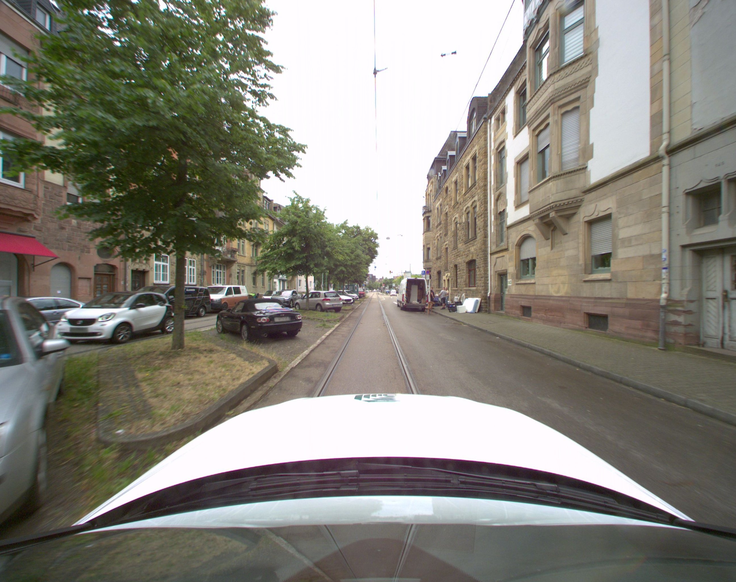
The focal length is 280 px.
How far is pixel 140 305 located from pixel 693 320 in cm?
1518

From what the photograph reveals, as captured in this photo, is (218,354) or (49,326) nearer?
(49,326)

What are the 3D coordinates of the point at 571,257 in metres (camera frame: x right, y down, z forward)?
(7.04, -1.11, 9.77)

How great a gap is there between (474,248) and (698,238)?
1295cm

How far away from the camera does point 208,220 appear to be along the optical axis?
5.10m

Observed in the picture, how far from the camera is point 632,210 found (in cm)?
744

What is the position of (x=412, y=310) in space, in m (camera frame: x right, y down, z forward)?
(3.13, 1.65, 22.11)

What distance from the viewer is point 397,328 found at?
1141 cm

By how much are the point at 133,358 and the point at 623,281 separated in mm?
11914

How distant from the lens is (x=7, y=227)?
36.7ft

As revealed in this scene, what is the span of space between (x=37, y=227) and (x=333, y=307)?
46.5 ft

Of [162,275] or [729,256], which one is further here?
[162,275]

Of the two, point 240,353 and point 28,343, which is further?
point 240,353

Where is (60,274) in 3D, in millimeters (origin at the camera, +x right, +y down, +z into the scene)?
(-15154, -724, 13346)

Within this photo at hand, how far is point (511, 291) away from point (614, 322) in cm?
624

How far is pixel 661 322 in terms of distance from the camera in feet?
21.5

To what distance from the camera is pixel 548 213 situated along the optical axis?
406 inches

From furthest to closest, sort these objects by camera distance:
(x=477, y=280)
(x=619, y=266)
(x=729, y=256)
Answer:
(x=477, y=280), (x=619, y=266), (x=729, y=256)

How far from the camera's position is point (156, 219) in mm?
4944

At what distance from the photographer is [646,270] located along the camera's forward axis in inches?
279

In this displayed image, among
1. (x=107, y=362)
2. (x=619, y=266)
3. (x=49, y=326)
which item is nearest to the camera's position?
(x=49, y=326)

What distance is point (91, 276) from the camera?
14565mm

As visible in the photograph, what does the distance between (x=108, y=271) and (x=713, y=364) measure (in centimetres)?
2487
